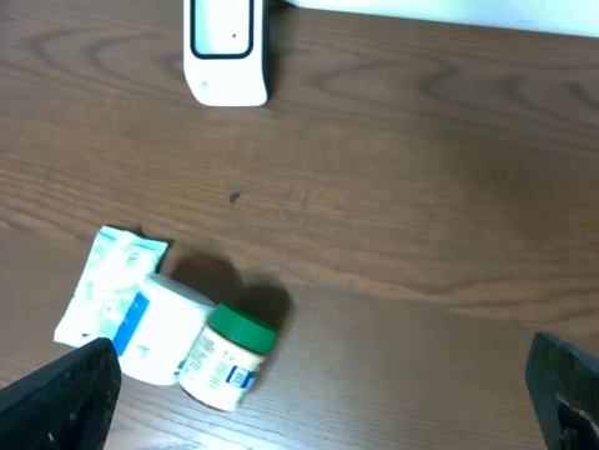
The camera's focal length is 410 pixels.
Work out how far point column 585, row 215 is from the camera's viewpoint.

42 centimeters.

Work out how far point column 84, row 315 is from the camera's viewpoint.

44 centimeters.

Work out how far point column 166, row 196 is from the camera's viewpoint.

49 centimeters.

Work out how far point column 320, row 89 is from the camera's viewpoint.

49 centimeters.

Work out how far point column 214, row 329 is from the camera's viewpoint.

38 centimeters.

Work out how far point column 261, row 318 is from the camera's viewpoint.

44 centimeters.

